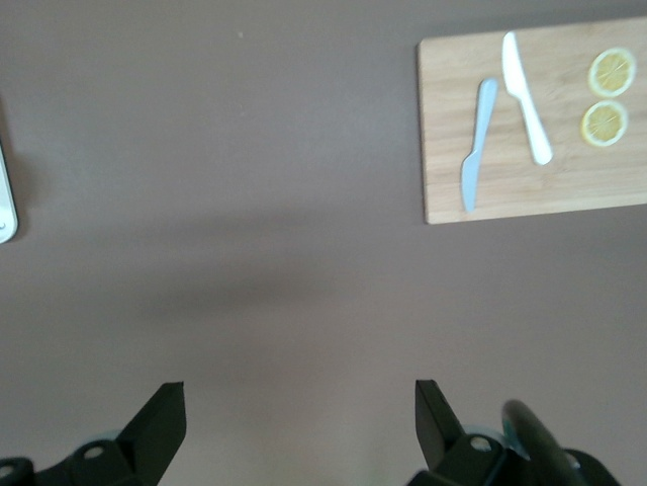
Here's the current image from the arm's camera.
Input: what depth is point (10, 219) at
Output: Roughly 538 millimetres
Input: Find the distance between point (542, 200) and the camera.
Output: Roughly 541 millimetres
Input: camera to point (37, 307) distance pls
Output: Roughly 570 millimetres
